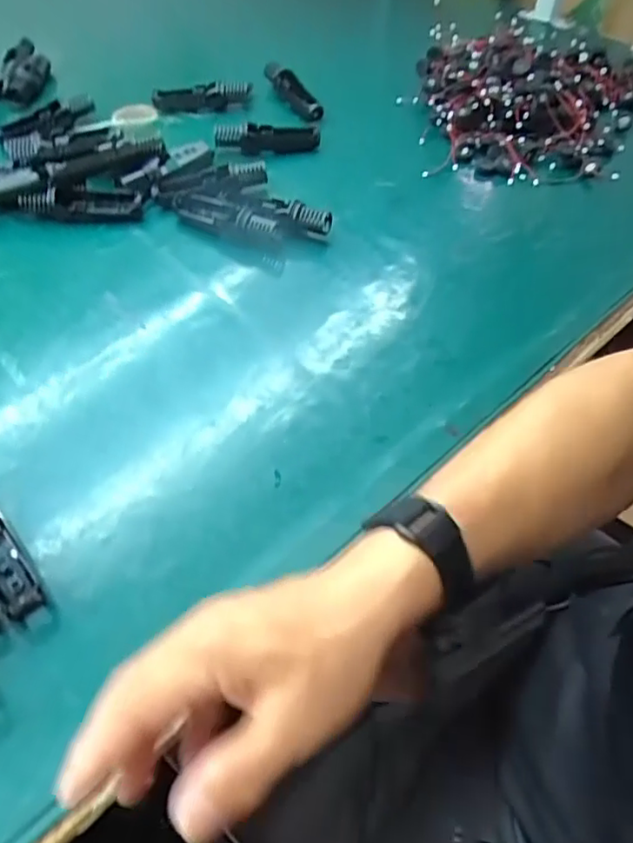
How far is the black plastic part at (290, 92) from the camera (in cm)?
74.7
